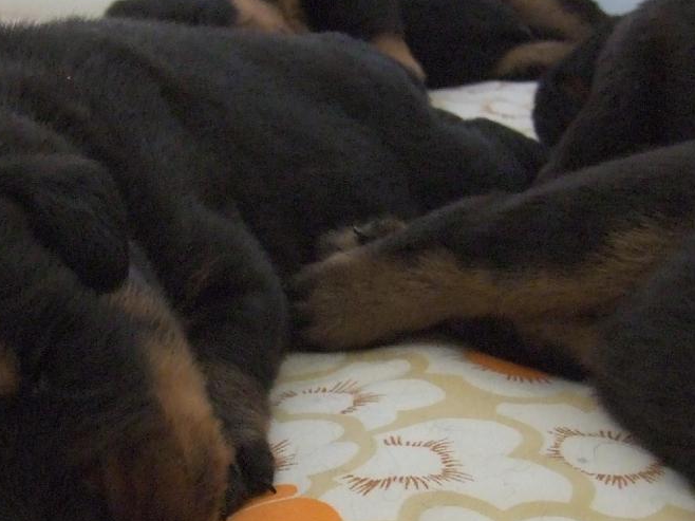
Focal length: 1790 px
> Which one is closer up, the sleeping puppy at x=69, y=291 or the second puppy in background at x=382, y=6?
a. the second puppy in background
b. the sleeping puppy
b
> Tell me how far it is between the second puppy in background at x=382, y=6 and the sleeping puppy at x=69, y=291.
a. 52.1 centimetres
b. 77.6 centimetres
a
